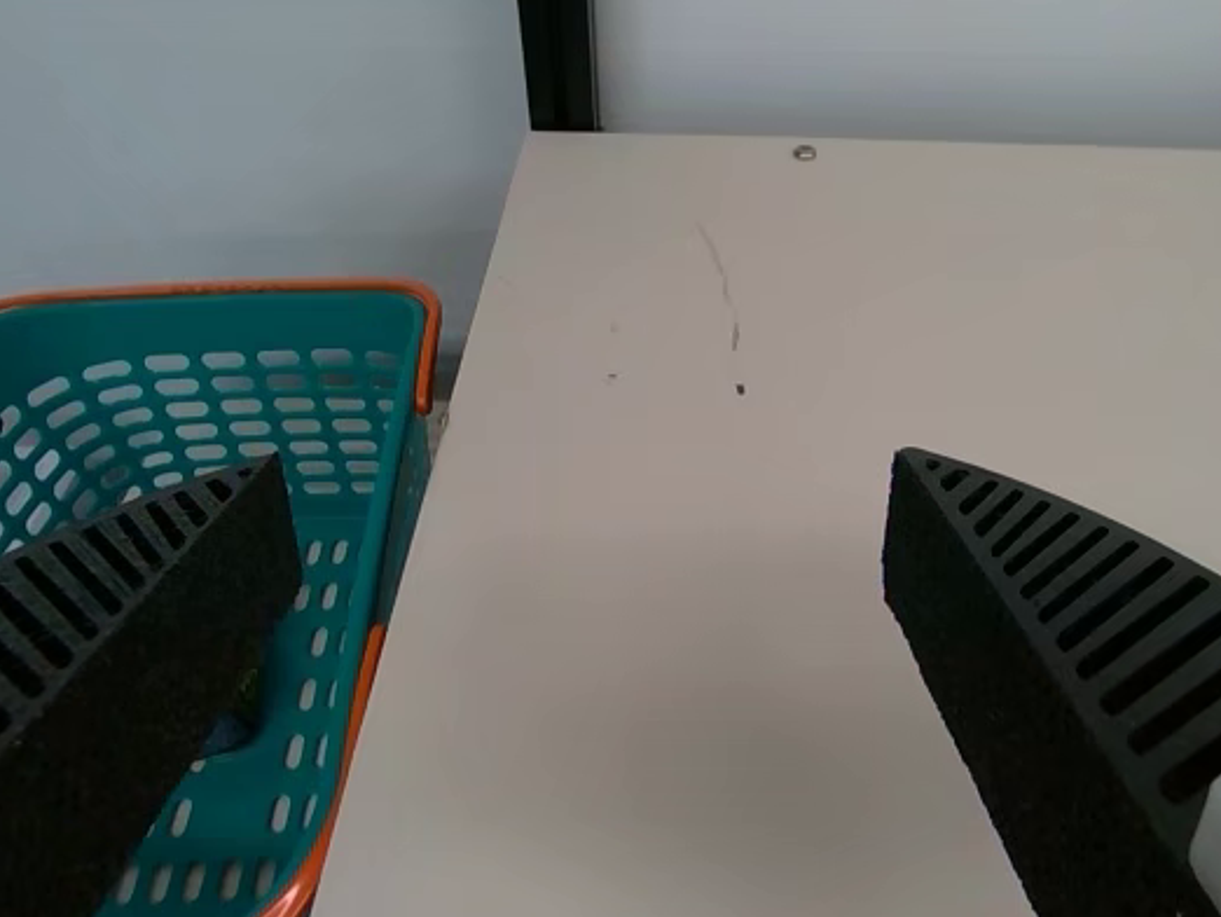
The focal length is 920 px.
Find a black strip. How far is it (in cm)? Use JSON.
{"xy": [562, 90], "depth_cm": 55.2}
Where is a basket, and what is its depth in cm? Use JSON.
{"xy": [64, 405], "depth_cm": 54.0}
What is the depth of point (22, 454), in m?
0.515
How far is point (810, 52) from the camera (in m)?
0.568
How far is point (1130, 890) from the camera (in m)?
0.073
